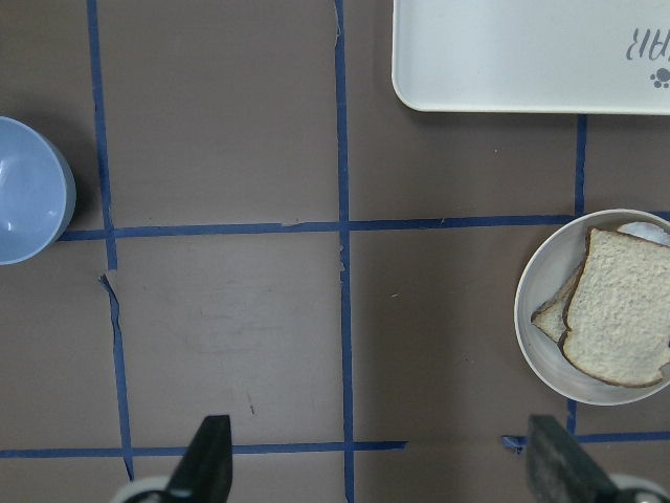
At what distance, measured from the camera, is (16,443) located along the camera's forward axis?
20.70 inches

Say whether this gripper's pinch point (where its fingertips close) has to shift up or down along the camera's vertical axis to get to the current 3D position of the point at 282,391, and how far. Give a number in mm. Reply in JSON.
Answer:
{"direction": "down", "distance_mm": 92}

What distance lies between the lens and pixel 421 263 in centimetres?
50.3

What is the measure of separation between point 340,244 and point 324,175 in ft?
0.24

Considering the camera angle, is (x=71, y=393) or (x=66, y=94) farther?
(x=71, y=393)

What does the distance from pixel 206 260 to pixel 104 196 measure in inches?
4.79

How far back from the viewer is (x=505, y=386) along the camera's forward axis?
520 mm

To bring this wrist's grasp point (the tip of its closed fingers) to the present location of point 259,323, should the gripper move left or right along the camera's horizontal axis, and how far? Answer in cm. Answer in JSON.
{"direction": "left", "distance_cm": 9.7}

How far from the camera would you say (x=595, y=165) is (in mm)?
491

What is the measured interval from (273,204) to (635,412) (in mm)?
449

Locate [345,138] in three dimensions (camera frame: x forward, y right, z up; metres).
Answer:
(0.486, 0.006, 0.112)

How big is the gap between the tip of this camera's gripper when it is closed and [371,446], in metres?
0.40

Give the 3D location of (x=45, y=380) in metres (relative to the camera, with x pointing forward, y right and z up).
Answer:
(0.517, -0.315, -0.140)

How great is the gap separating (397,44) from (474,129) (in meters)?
0.11

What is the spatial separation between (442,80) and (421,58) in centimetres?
3.0

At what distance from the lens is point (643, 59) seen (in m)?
0.48

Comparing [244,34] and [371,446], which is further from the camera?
[371,446]

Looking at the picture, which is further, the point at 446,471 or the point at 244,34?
the point at 446,471

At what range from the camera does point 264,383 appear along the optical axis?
0.52 metres

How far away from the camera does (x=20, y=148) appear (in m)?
0.48

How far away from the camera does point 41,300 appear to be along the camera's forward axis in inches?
19.93

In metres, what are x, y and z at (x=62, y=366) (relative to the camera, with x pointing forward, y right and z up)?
(0.515, -0.296, -0.123)

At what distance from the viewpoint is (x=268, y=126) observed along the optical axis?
48.5 centimetres

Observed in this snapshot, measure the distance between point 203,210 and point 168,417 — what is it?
8.98 inches

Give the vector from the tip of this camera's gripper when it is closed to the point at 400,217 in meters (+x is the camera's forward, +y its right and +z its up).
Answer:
(0.336, 0.051, 0.093)
